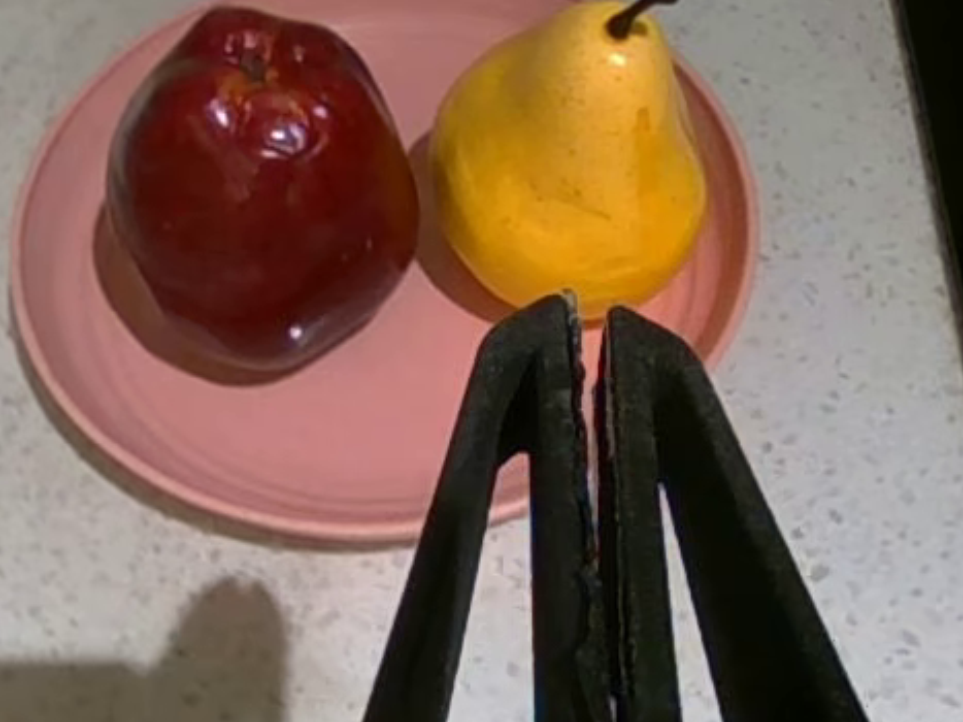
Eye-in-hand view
Query: Would it be wrong to deny that the pear is to the right of the apple, from the camera's perspective?
A) no B) yes
Result: B) yes
Query: Splitting the picture with one vertical line so the apple and the pear land on different sides, which side gets the apple: right or left?
A) right B) left
Result: B) left
